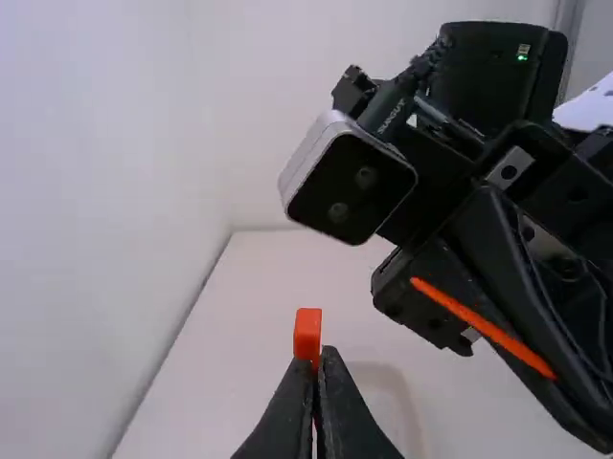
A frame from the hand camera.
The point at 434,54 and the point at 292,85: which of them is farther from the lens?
point at 292,85

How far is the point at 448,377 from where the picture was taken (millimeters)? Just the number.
543

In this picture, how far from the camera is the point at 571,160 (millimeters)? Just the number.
142

